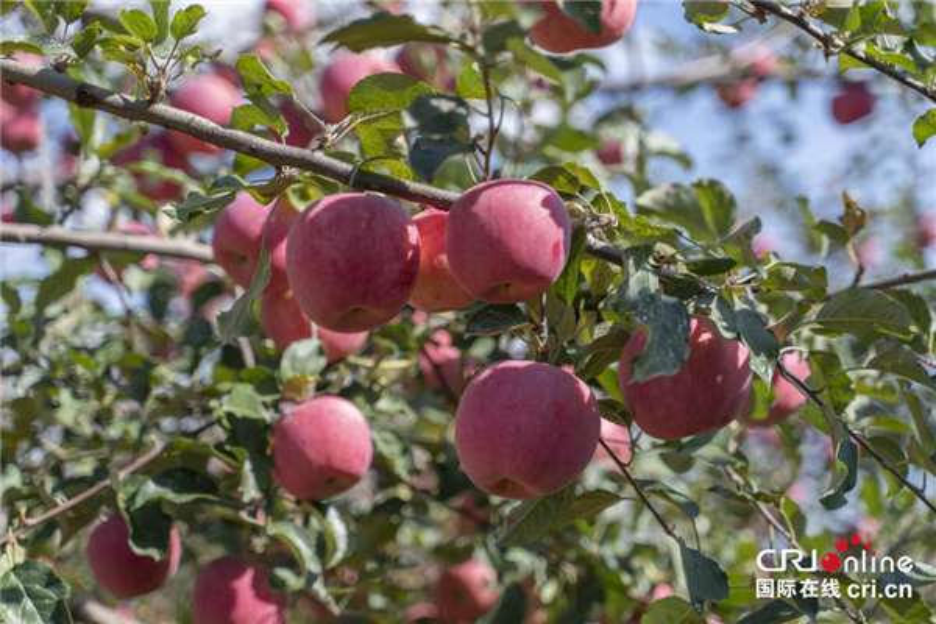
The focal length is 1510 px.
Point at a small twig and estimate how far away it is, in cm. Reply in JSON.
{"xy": [638, 490], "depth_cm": 93.8}
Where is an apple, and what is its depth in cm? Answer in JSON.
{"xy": [526, 429], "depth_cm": 84.0}
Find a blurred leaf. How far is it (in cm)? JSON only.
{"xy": [386, 33], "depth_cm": 79.6}
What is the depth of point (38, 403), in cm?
124.7
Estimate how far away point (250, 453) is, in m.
1.083
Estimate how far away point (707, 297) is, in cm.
86.3
